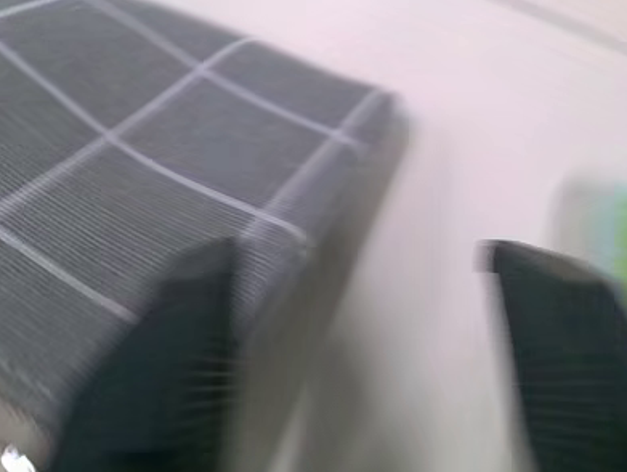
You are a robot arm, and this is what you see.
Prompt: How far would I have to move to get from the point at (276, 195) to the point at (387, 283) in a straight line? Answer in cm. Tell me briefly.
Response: It's about 3.3 centimeters.

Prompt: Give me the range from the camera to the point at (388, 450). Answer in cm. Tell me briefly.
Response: Estimated at 12.5 centimeters.

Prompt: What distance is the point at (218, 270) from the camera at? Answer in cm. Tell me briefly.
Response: It's about 8.6 centimeters away.

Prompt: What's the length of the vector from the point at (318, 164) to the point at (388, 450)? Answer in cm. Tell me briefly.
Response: Straight line: 6.6 centimeters.

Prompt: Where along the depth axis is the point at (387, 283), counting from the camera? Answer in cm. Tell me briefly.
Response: It's roughly 14.8 centimeters from the lens.

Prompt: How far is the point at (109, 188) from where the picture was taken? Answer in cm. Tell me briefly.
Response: It's 12.5 centimeters away.

